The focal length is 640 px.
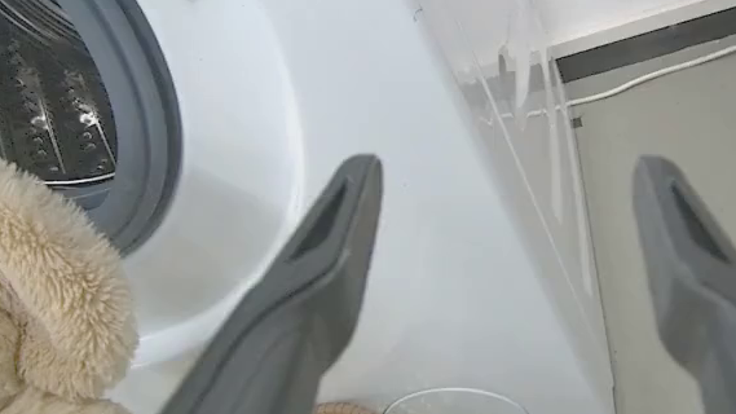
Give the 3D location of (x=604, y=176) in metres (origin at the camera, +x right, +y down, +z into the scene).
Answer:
(0.279, -0.035, 0.721)

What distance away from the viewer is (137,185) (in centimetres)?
38.6

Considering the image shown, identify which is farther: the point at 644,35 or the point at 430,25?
the point at 644,35

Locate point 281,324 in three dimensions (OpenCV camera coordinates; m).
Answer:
(-0.010, 0.014, 0.080)

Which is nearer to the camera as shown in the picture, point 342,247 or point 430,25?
point 342,247

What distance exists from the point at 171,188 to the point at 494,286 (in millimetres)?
195

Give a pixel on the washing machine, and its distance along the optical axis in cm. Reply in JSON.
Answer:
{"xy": [336, 39], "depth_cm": 27.5}

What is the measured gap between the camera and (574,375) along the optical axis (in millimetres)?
432

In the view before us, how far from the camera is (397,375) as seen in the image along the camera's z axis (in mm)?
456

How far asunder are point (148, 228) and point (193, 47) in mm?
140

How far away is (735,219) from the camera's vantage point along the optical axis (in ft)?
1.937

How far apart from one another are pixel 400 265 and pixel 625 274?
34.4 centimetres

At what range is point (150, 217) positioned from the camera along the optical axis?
1.333 ft

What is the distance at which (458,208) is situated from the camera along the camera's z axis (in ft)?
1.099

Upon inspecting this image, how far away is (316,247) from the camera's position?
93 mm

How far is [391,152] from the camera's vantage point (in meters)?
0.315

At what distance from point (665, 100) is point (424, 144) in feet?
1.903

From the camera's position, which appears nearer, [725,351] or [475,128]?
[725,351]
